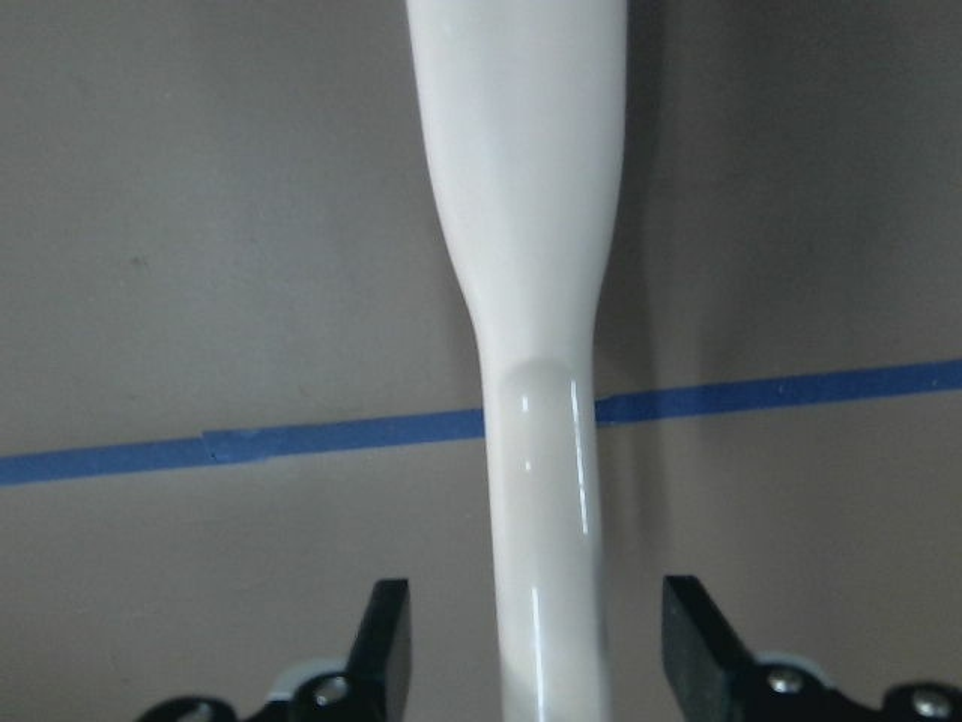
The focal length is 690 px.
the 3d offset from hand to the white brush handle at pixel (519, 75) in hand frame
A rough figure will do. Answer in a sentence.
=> For the tool tip to get to the white brush handle at pixel (519, 75), move it 6 mm to the left, 112 mm up and 28 mm back.
